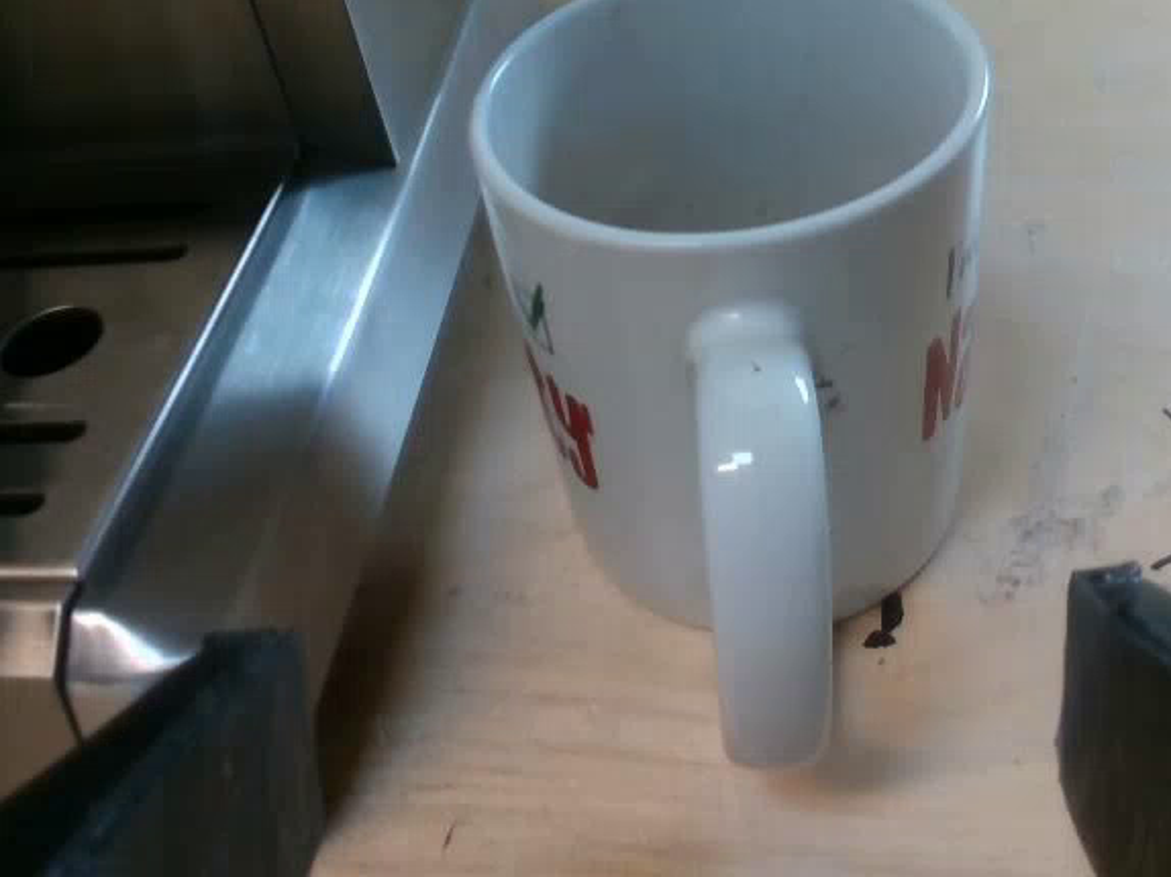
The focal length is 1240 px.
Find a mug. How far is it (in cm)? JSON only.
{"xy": [857, 337], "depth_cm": 18.6}
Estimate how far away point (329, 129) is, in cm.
26.2
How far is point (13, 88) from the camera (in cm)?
26.5
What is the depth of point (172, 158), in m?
0.269
